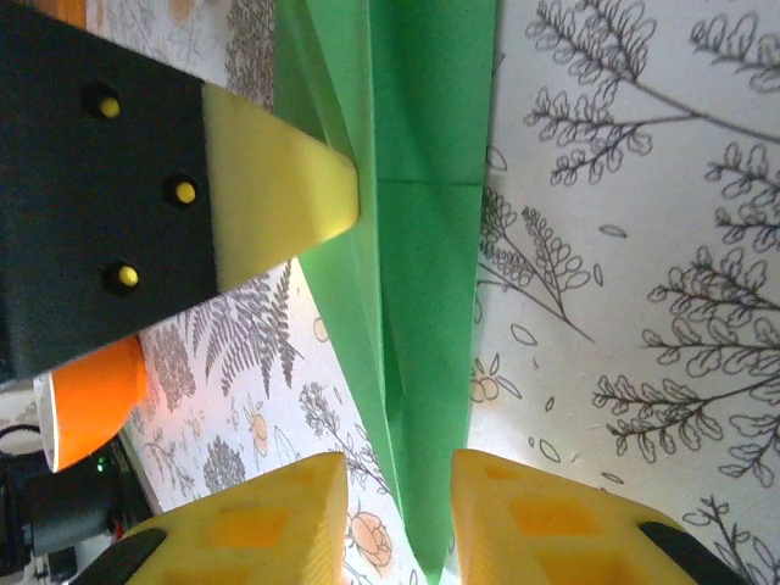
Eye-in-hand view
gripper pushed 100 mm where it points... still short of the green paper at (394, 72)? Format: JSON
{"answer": false}

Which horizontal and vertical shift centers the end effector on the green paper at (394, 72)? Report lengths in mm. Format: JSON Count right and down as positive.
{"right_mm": -1, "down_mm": -71}

